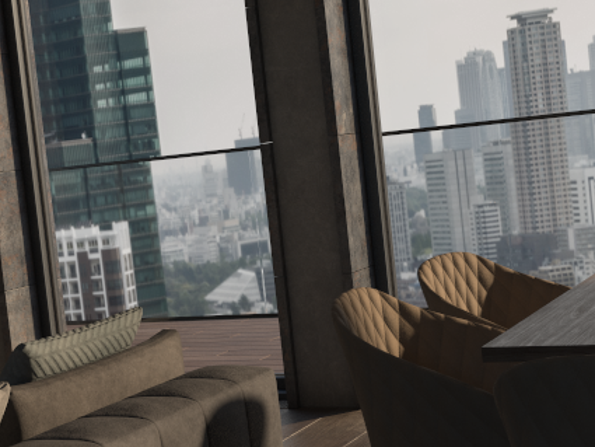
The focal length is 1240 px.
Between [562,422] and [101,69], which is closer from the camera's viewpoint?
[562,422]

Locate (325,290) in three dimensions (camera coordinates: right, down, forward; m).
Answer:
(0.12, 0.30, 5.48)

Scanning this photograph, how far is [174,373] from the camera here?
346 cm

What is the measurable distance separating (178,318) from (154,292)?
184 millimetres

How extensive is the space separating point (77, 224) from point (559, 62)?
259cm

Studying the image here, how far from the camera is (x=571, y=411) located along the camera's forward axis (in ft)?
6.05

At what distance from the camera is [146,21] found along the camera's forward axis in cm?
604

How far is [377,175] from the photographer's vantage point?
5570mm

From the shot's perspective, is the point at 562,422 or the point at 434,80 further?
the point at 434,80

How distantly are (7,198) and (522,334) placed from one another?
4.32 meters

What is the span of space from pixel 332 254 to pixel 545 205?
937 millimetres

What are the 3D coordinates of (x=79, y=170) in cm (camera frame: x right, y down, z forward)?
(-112, -27, 631)

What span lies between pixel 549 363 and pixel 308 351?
147 inches

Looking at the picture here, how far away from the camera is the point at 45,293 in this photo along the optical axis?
21.1 feet

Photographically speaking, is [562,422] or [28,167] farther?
[28,167]

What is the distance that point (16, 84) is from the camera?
637 centimetres

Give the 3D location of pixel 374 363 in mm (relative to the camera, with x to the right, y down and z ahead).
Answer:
(161, 295, 2605)

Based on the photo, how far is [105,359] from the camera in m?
3.23

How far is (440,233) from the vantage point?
551 centimetres

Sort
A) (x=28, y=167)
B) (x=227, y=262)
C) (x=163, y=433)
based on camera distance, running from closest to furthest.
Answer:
(x=163, y=433) → (x=227, y=262) → (x=28, y=167)

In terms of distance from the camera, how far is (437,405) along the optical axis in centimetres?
254

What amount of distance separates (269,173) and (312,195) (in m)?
0.22

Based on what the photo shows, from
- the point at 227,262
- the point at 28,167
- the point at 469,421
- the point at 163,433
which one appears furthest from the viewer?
the point at 28,167
